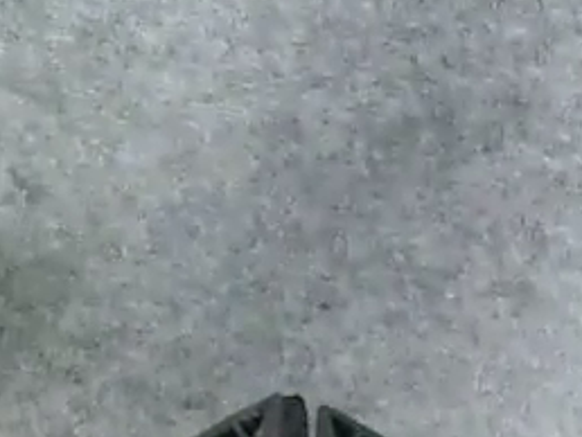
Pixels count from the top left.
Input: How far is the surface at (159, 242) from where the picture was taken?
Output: 0.336 m.
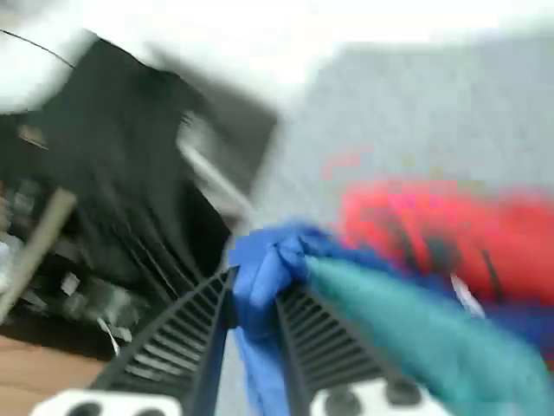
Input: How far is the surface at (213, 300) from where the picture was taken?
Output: 0.114 m.
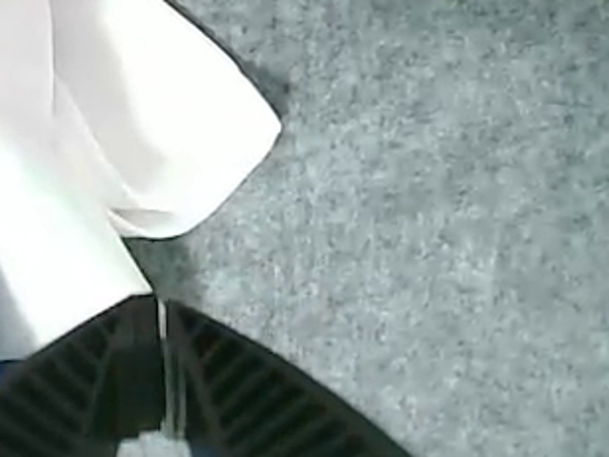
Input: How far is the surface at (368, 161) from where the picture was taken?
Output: 0.214 m.
